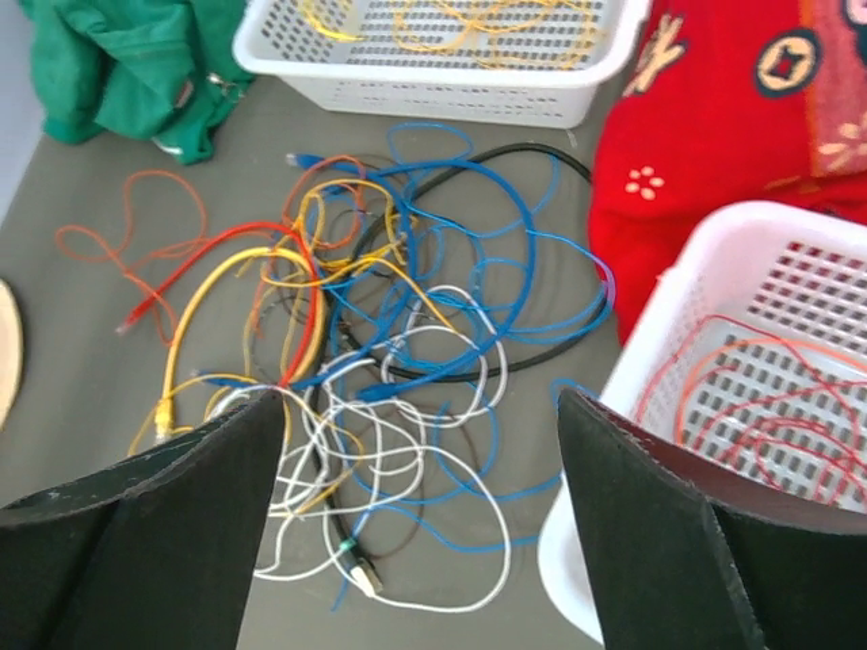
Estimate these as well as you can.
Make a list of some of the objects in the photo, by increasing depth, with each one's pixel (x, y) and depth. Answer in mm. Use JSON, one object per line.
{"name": "white plastic basket", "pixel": [787, 272], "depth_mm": 332}
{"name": "red cloth", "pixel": [724, 103], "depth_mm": 340}
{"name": "orange string", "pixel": [691, 382], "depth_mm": 381}
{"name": "white cable", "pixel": [333, 557], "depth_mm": 414}
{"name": "white plastic basket", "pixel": [373, 75], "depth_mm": 424}
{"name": "white cable", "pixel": [409, 329], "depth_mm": 456}
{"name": "orange string", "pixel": [254, 321], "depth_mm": 504}
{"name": "green cloth", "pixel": [165, 72], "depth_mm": 523}

